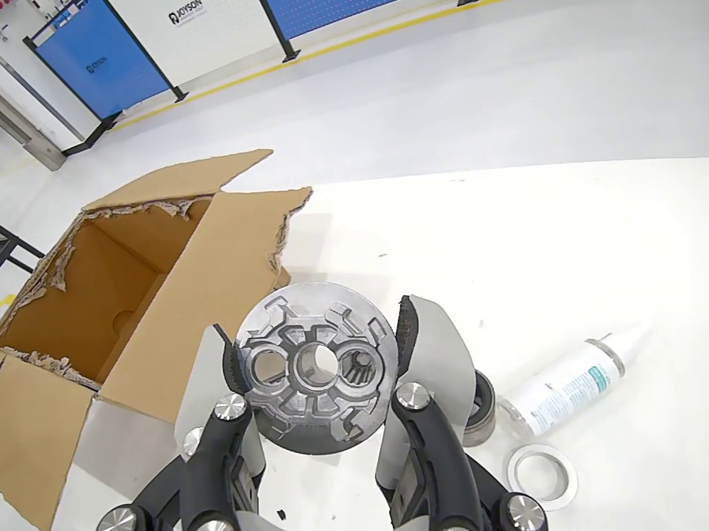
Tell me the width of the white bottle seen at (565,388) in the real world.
4.0 centimeters.
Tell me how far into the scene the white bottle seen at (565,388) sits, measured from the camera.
26.1 centimeters.
